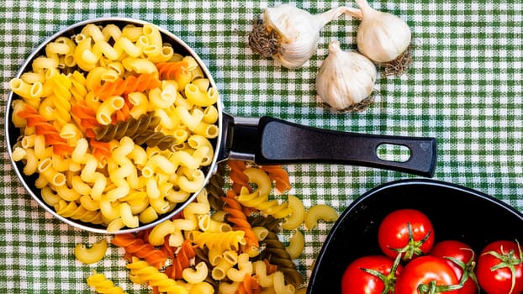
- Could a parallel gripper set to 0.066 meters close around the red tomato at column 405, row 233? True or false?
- True.
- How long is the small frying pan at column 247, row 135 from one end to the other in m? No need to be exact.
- About 0.30 meters.
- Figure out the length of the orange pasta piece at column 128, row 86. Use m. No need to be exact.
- About 0.05 meters.
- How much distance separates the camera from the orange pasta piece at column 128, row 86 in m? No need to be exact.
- About 0.79 meters.
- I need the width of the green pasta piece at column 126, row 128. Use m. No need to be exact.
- About 0.01 meters.
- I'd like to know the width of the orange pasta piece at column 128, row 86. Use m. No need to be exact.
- About 0.01 meters.
